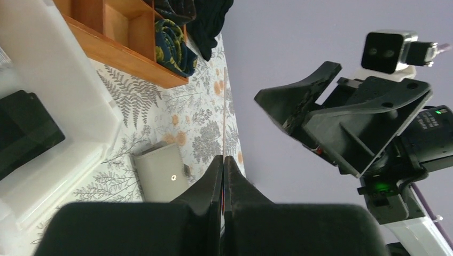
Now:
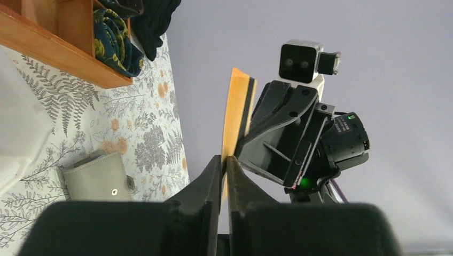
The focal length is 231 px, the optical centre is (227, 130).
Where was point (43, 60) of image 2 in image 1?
[118, 68]
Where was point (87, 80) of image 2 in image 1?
[152, 82]
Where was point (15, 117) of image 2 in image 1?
[98, 112]
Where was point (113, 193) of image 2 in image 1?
[172, 178]
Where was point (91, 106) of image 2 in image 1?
[155, 104]
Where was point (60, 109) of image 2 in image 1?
[131, 107]
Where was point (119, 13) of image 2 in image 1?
[176, 21]
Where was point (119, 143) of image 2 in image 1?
[178, 136]
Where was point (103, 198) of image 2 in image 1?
[165, 183]
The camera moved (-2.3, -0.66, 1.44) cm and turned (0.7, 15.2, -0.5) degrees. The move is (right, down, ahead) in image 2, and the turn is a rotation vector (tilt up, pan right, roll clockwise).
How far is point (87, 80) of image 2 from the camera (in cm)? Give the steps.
In image 1: (152, 82)
Lens distortion: small
Corrected for the turn = (152, 82) rotated by (-0.7, -15.2, 0.5) degrees = (77, 78)
Parallax in x = 77 − 87 = -10 px
Pixels from centre = 77 − 227 = -150 px
Depth = (focal length × move right − pixels from centre × move ahead) / parallax = (231 × (-2.3) − (-150) × 1.44) / (-10) = (-531.3 − (-216)) / (-10) = -315.3 / (-10) = 31.5 cm
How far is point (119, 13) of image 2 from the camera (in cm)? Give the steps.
In image 1: (176, 21)
Lens distortion: small
Corrected for the turn = (176, 21) rotated by (-0.7, -15.2, 0.5) degrees = (108, 13)
Parallax in x = 108 − 119 = -11 px
Pixels from centre = 108 − 227 = -119 px
Depth = (focal length × move right − pixels from centre × move ahead) / parallax = (231 × (-2.3) − (-119) × 1.44) / (-11) = (-531.3 − (-171.36)) / (-11) = -359.94 / (-11) = 32.7 cm
